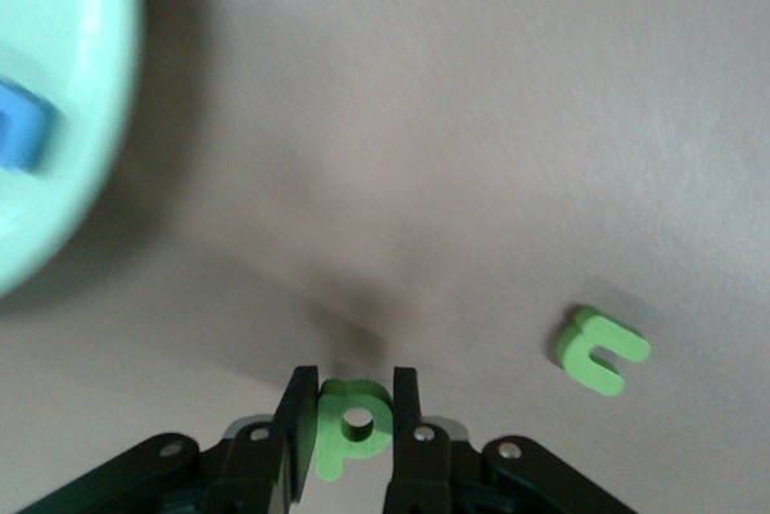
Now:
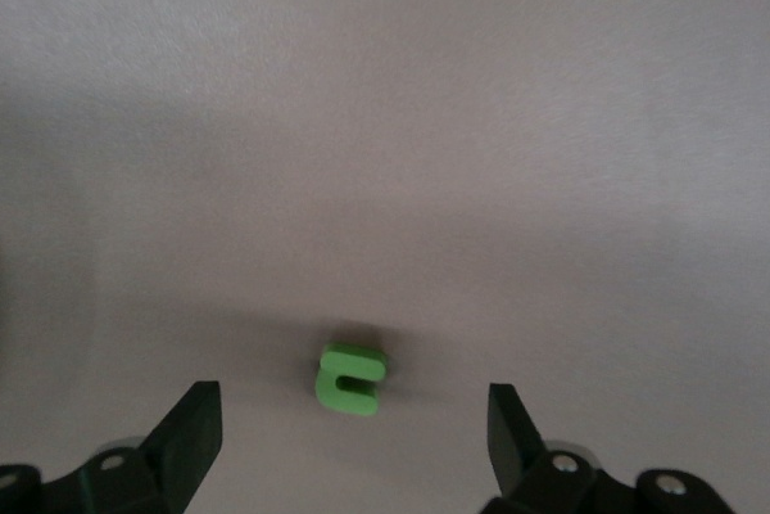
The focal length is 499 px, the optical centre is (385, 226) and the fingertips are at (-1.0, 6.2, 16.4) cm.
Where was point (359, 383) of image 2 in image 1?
[610, 358]
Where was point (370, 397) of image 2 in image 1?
[616, 375]
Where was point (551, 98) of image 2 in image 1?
out of view
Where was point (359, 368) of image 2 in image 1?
[623, 341]
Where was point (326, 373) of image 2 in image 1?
[585, 341]
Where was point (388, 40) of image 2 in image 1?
out of view
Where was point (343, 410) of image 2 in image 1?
[585, 385]
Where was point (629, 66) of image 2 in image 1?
out of view
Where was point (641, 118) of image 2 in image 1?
out of view
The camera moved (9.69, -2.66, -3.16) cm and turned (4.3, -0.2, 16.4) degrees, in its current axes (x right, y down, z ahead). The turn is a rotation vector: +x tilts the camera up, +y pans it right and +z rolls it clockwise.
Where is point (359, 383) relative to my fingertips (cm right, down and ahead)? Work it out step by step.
In image 1: (610, 358)
Lens distortion: small
Corrected for the turn = (610, 358) rotated by (-4.3, 0.2, -16.4) degrees = (650, 327)
Shift in x = 650 - 359 = 291 px
Pixels from centre = 650 - 385 = 265 px
Depth = (focal length · move right - pixels from centre · move ahead) / shift = (499 · 9.69 - 265 · (-3.16)) / 291 = (4835.31 - (-837.4)) / 291 = 5672.71 / 291 = 19.5 cm
Right of the camera = (x - centre x) · depth / focal length = (359 - 385) · 19.5 / 499 = -1.0 cm
Down from the camera = (y - centre y) · depth / focal length = (383 - 226) · 19.5 / 499 = 6.1 cm
From the fingertips = (right, down, depth) - fingertips = (-1.0, 6.1, 19.5) - (-1.0, 6.2, 16.4) = (0.0, -0.1, 3.1) cm
Between the fingers? no
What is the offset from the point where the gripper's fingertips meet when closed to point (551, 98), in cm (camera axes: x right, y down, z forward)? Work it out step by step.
In image 1: out of view, so can't triangulate
Estimated depth ≈ 17.3 cm
Right of the camera = (x - centre x) · depth / focal length = (551 - 385) · 17.3 / 499 = 5.8 cm
Down from the camera = (y - centre y) · depth / focal length = (98 - 226) · 17.3 / 499 = -4.4 cm
From the fingertips = (right, down, depth) - fingertips = (5.8, -4.4, 17.3) - (-1.0, 6.2, 16.4) = (6.8, -10.6, 0.9) cm
Between the fingers? no
